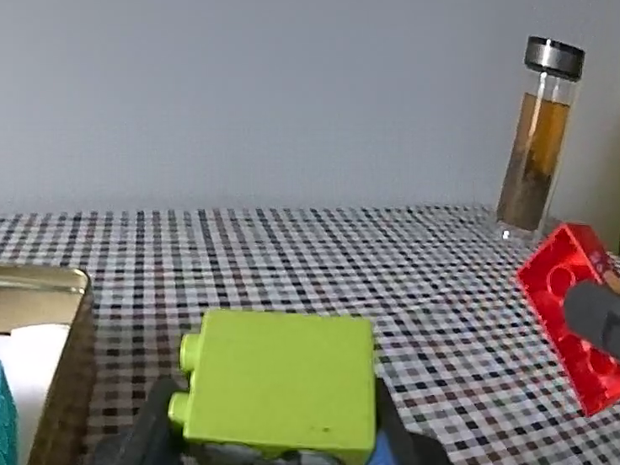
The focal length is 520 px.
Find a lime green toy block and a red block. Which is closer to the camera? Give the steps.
Lime green toy block: pixel (280, 403), depth ≈ 10.2 cm
Red block: pixel (569, 259), depth ≈ 16.4 cm
Compare the depths: 10.2 < 16.4
Closer to the camera: lime green toy block
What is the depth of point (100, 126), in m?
0.428
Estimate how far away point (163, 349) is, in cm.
28.4
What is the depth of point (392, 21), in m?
0.458
